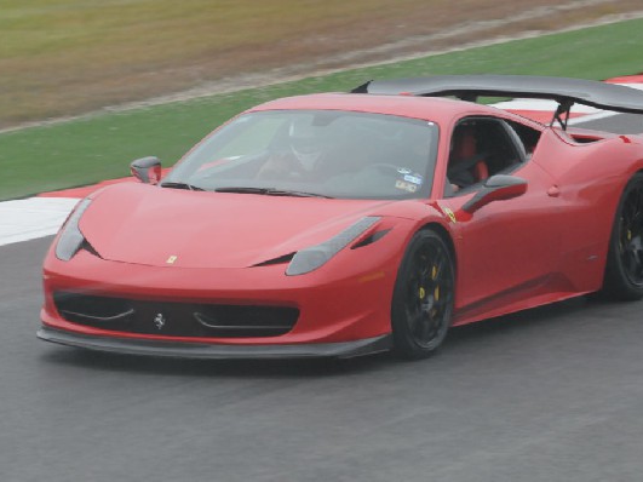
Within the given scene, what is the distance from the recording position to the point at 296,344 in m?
14.9

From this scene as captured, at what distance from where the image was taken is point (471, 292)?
16658 millimetres

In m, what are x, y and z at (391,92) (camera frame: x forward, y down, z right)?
(19.95, -0.85, 0.40)

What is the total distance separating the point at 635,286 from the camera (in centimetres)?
1907

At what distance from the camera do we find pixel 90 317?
15365mm

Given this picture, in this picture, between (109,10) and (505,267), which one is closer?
(505,267)

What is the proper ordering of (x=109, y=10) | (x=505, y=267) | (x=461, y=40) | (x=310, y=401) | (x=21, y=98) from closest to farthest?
(x=310, y=401), (x=505, y=267), (x=21, y=98), (x=461, y=40), (x=109, y=10)

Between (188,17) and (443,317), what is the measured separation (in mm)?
37492

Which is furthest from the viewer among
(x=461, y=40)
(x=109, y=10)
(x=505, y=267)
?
(x=109, y=10)

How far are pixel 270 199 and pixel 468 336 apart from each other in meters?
1.53

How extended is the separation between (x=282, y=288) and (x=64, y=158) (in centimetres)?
1609

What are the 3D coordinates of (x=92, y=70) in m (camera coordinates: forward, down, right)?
(43.90, -2.14, -2.88)

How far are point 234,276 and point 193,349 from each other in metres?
0.35

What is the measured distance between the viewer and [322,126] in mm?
17375

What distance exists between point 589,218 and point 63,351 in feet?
11.5

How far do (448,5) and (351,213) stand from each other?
125ft

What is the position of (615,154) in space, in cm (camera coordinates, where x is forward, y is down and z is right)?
(1924, -48, 162)

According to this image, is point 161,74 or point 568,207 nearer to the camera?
point 568,207

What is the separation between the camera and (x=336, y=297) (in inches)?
589

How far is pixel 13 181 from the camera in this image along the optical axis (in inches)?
1113

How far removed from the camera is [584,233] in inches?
724

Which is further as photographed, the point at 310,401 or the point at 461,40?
the point at 461,40

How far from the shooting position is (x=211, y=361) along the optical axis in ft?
51.2
